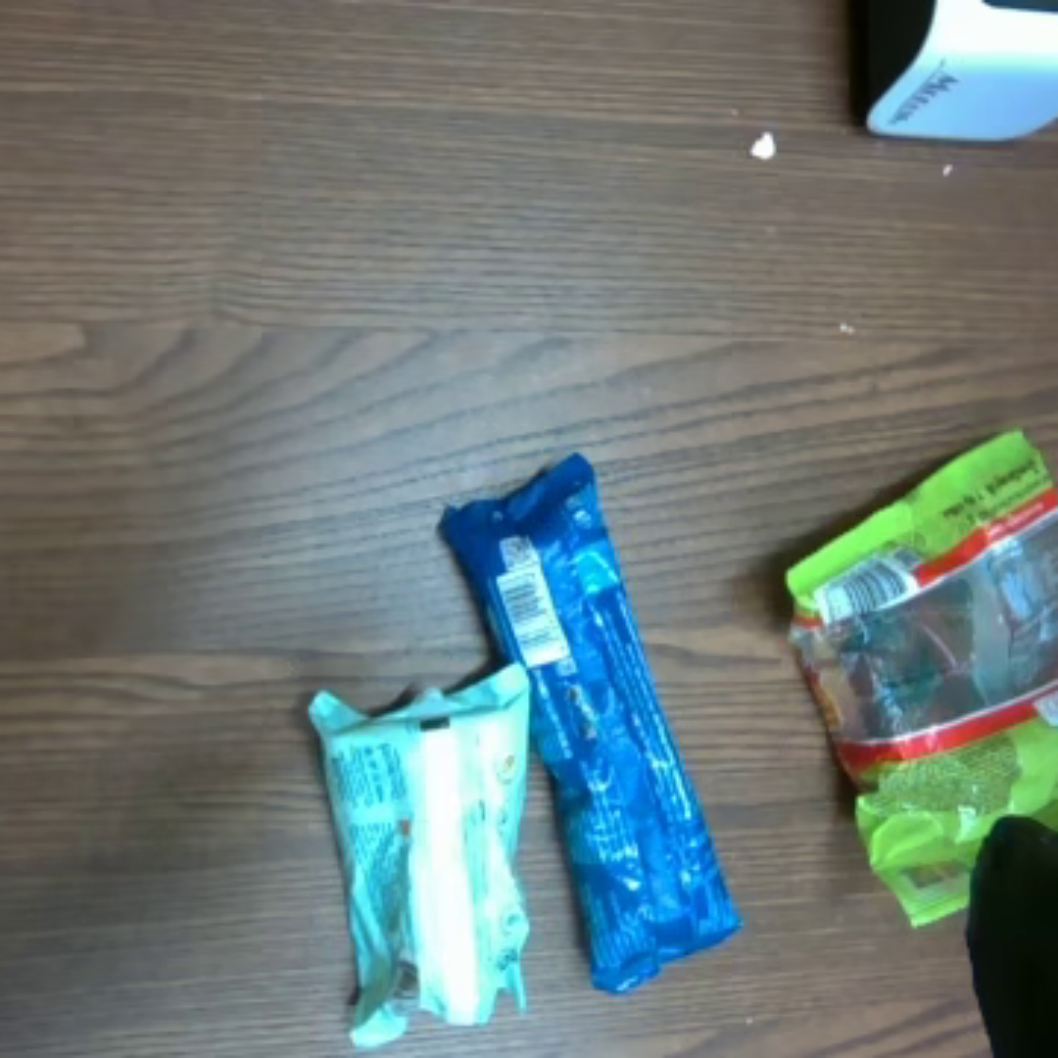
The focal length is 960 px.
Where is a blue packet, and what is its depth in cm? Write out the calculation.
Pixel: (530, 545)
Opposite edges: (515, 494), (672, 959)
Size in pixels = √((672 − 515)² + (959 − 494)²) = 491 px
True size ≈ 18.6 cm
Depth = focal length × true size ÷ size in pixels = 960 × 18.6 ÷ 491 = 36.4 cm
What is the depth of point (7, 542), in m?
0.34
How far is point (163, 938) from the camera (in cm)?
34.8
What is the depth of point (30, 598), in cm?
34.5
